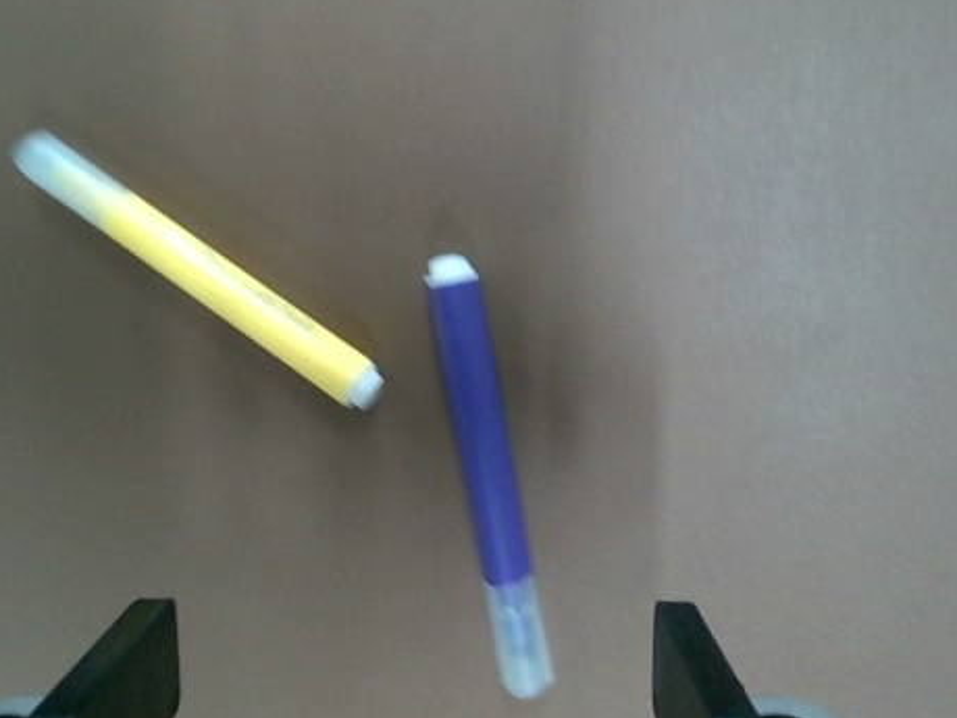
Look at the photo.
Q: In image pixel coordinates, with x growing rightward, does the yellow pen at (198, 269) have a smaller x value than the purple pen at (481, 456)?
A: yes
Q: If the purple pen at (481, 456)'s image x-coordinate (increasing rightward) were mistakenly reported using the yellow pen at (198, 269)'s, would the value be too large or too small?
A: too small
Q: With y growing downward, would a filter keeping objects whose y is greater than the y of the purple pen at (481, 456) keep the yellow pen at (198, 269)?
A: no
